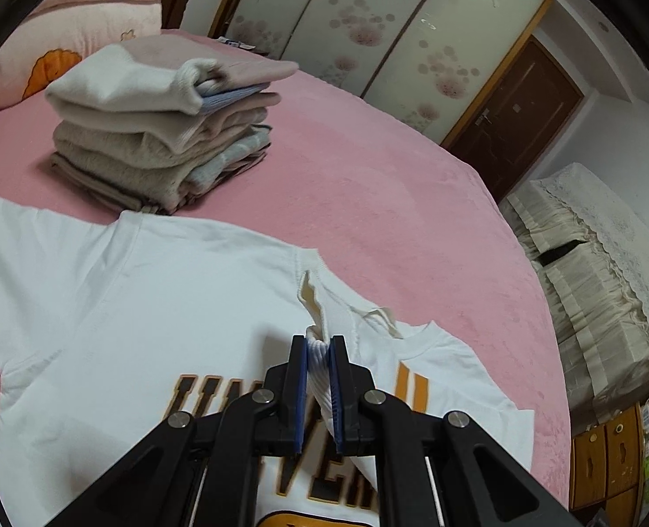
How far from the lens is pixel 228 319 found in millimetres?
201

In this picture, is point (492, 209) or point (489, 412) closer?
point (489, 412)

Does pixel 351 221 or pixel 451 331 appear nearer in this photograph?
pixel 451 331

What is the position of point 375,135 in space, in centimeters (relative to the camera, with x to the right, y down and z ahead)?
(16.4, -40.8, 78.4)

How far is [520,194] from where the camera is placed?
153.3 cm

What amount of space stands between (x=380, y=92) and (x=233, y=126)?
1872 mm

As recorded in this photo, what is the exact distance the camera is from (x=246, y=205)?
318 mm

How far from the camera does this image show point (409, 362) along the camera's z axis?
256 mm

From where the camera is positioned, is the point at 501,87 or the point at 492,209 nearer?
the point at 492,209

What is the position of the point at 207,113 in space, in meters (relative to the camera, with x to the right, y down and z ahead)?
(-0.097, -0.129, 0.189)

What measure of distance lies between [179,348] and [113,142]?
208 millimetres

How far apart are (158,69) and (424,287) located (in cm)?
40.8

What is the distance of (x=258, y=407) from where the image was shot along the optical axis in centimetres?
7.0

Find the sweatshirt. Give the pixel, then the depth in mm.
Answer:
(138, 295), 174 mm

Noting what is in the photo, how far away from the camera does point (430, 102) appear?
1.651 m

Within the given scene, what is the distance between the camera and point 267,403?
2.84 inches

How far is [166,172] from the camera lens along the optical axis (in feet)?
0.718

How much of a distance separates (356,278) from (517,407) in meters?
0.320
